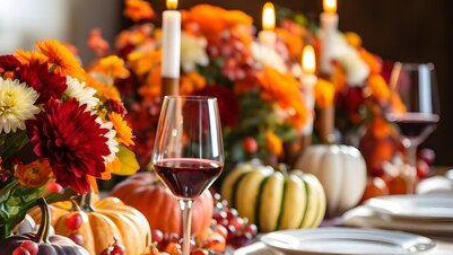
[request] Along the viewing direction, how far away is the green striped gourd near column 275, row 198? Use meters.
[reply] about 2.72 m
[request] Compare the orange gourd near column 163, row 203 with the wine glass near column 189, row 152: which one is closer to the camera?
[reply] the wine glass
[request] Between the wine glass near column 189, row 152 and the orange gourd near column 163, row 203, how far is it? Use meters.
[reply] about 0.48 m
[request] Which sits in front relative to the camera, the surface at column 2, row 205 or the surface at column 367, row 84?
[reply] the surface at column 2, row 205
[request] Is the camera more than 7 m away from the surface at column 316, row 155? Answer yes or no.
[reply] no
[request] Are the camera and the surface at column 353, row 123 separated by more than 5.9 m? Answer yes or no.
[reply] no
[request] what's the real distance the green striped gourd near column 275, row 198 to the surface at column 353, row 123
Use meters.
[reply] about 0.76 m
